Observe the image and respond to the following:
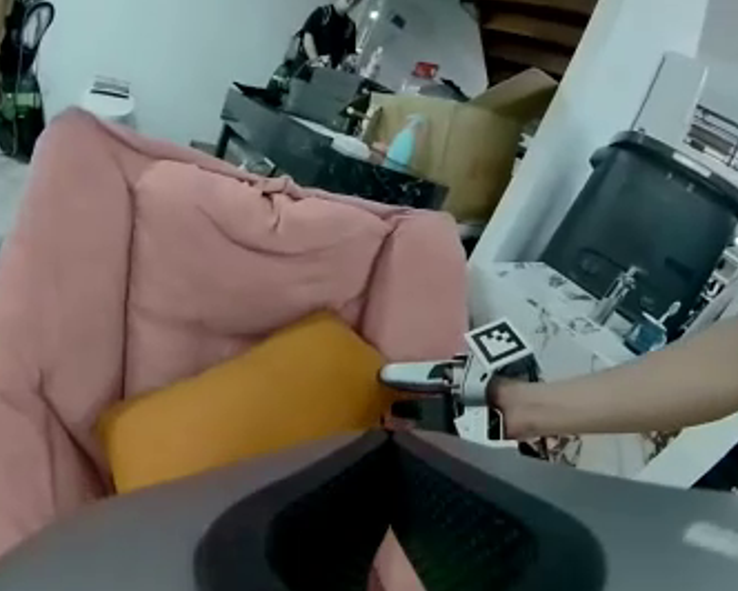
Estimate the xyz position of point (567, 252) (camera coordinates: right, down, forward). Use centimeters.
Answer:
(71.4, -14.9, 108.3)

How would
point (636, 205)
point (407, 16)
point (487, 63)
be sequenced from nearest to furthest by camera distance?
point (636, 205)
point (487, 63)
point (407, 16)

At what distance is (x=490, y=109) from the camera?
108.2 cm

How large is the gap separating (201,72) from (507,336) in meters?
3.151

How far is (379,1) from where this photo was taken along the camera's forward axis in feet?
9.004

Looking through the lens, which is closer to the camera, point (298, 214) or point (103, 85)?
point (298, 214)

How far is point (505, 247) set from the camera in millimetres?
1266

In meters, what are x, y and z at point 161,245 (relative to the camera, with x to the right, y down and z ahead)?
(-0.264, -0.060, 0.386)

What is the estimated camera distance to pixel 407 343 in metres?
0.510

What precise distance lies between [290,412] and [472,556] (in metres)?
0.318

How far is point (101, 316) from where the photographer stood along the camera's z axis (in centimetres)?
33.7

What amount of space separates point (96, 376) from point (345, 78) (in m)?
1.818

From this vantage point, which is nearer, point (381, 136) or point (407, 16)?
point (381, 136)

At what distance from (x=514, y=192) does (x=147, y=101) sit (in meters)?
2.844

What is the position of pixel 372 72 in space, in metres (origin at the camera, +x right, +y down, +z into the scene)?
(0.009, -1.297, 1.707)

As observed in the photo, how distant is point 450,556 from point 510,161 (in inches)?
60.06

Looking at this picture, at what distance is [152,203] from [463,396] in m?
0.449

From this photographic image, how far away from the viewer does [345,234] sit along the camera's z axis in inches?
19.74

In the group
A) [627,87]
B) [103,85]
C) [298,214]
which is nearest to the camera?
[298,214]

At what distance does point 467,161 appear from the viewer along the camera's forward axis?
117.0 centimetres

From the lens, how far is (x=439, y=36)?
3.118 meters

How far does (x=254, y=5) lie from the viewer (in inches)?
86.33

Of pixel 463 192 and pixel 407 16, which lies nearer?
pixel 463 192
